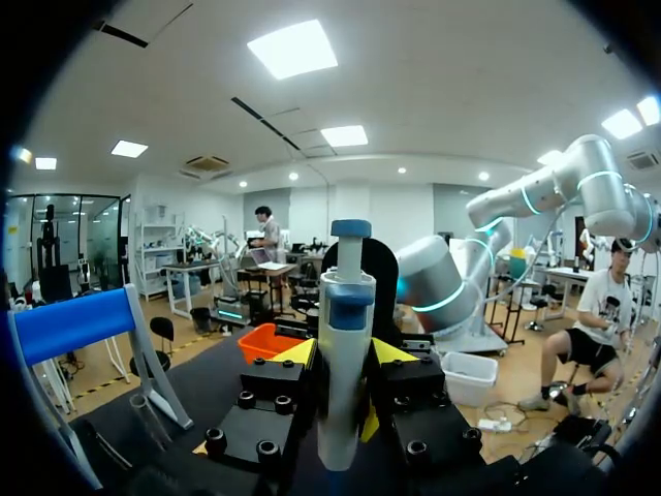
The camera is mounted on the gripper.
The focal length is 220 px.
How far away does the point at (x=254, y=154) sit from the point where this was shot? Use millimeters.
3395mm
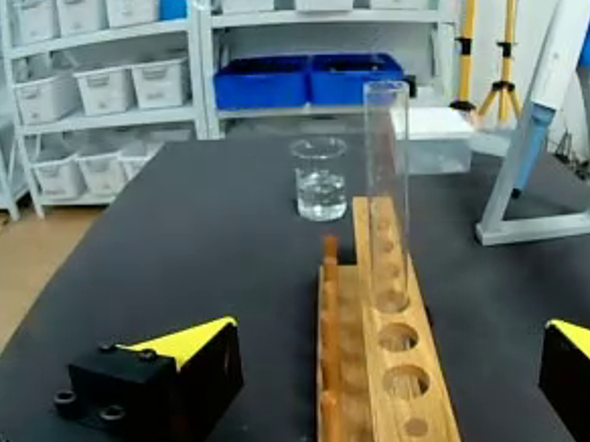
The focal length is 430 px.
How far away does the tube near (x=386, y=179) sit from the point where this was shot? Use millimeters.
199mm
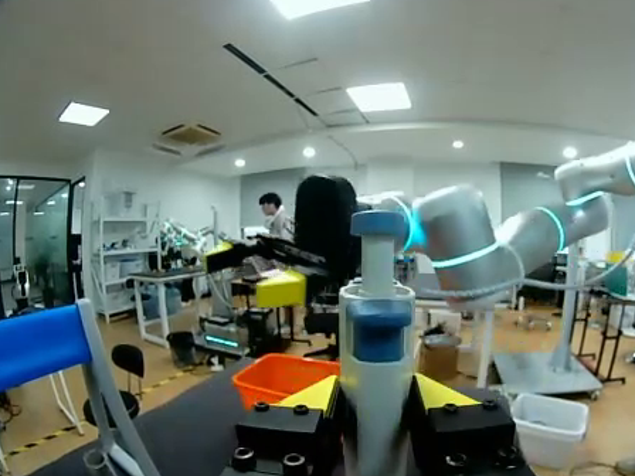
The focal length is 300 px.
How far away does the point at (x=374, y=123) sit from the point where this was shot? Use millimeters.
3733mm
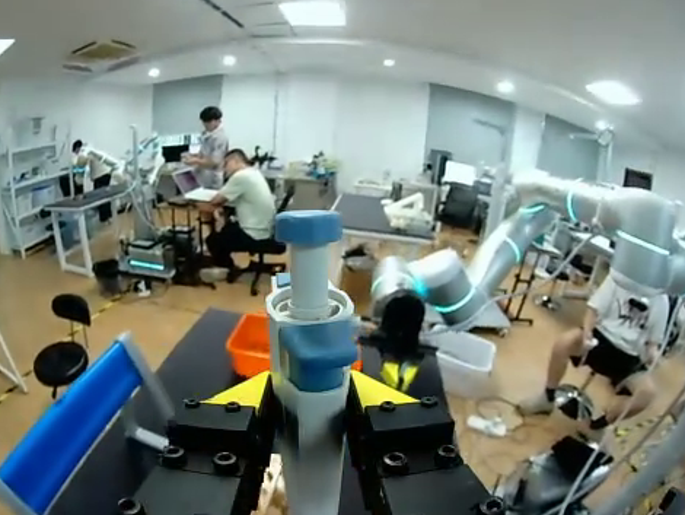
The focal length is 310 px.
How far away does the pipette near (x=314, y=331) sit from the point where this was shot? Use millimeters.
80mm
